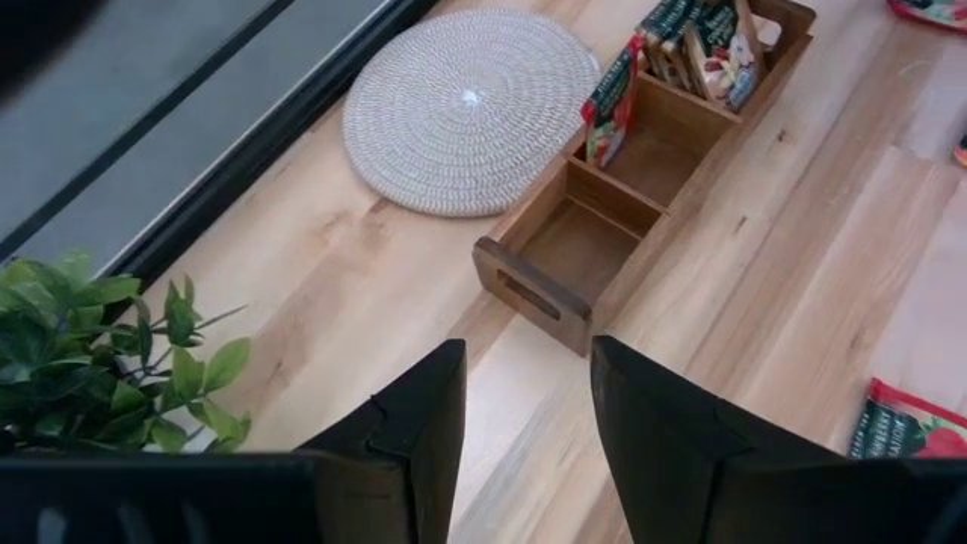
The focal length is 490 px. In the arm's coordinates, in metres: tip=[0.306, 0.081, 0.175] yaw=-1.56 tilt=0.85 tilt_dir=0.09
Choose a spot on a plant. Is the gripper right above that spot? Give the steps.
Plant: at (92, 395)
Going straight down, the gripper lands at: (534, 469)
Gap right in the image ≈ -0.190 m
Gap up in the image ≈ 0.019 m
Image right, in the arm's axes = (cos(yaw), sin(yaw)) = (cos(-1.56), sin(-1.56)) = (0.011, -1.000)
Image up, in the arm's axes = (-sin(yaw), cos(yaw)) = (1.000, 0.011)
Move = gap right × image right + gap up × image up = -0.190 × (0.011, -1.000) + 0.019 × (1.000, 0.011) = (0.017, 0.190) m
Goal = tip + move = (0.306, 0.081) + (0.017, 0.190) = (0.323, 0.271) m
Length of the move = √(0.017² + 0.190²) = 0.191 m
Lined up (within 0.02 m)? 0.191 ≥ 0.02, so no
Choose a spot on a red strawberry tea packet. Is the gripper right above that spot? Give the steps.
Red strawberry tea packet: at (908, 428)
Going straight down, the gripper lands at: (534, 469)
Gap right in the image ≈ 0.192 m
Gap up in the image ≈ 0.016 m
Image right, in the arm's axes = (cos(yaw), sin(yaw)) = (cos(-1.56), sin(-1.56)) = (0.011, -1.000)
Image up, in the arm's axes = (-sin(yaw), cos(yaw)) = (1.000, 0.011)
Move = gap right × image right + gap up × image up = 0.192 × (0.011, -1.000) + 0.016 × (1.000, 0.011) = (0.018, -0.192) m
Goal = tip + move = (0.306, 0.081) + (0.018, -0.192) = (0.324, -0.111) m
Length of the move = √(0.018² + (-0.192)²) = 0.193 m
Lined up (within 0.02 m)? 0.193 ≥ 0.02, so no
